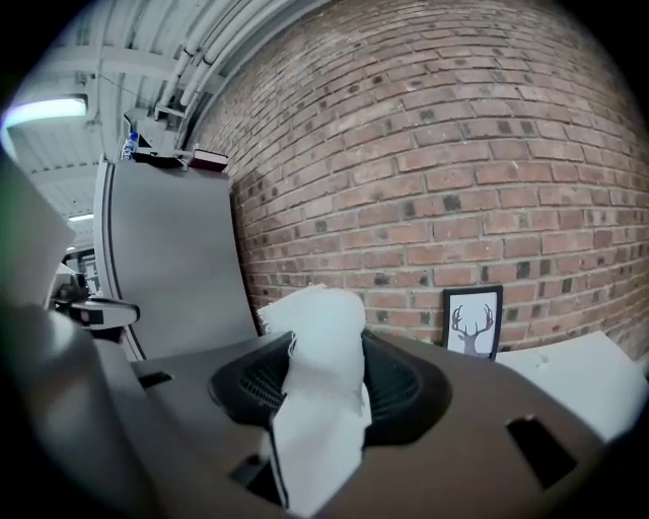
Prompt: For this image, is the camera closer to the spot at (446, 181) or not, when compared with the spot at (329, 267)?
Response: Yep

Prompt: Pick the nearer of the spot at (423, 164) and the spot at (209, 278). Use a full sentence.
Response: Of the spot at (423, 164) and the spot at (209, 278), the camera is closer to the spot at (423, 164).

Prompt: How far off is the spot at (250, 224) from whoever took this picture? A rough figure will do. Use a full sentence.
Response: Seen from the camera, the spot at (250, 224) lies at a depth of 0.67 m.

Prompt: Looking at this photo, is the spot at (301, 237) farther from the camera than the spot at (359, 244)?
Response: Yep

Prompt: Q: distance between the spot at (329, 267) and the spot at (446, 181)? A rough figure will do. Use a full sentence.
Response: The spot at (329, 267) and the spot at (446, 181) sit about 0.40 m from each other.

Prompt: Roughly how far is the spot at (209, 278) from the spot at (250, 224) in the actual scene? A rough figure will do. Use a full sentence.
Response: Measured in 3D, the distance from the spot at (209, 278) to the spot at (250, 224) is 0.30 m.

